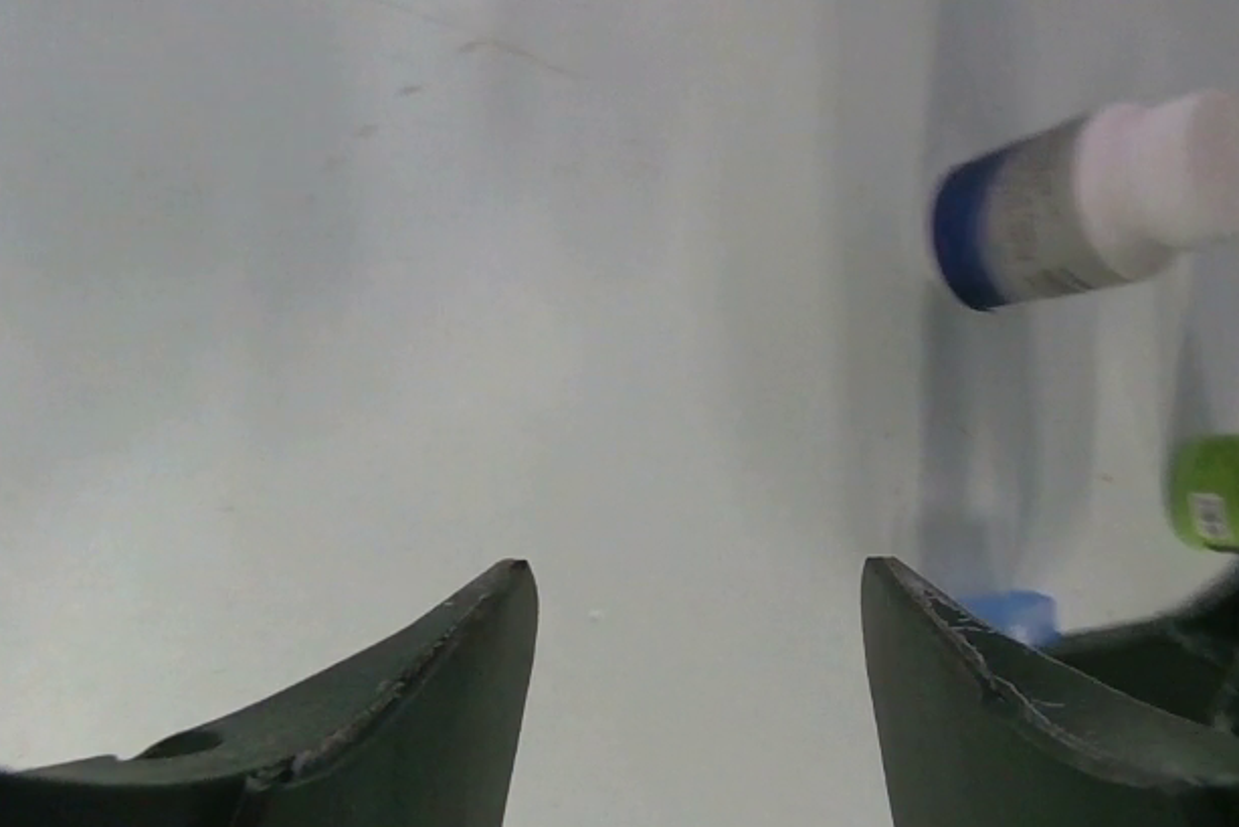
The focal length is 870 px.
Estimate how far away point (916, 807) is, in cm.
10.8
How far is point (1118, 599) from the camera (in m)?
0.344
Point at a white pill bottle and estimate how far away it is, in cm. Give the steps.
Pixel: (1070, 211)
Edges: (1069, 121), (1123, 282)
Apparent size = sqrt((1123 - 1069)^2 + (282 - 121)^2) = 170 px
True size: about 4.8 cm
Distance from the camera = focal length * true size / apparent size = 870 * 4.8 / 170 = 24.6 cm
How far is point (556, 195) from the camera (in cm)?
22.2
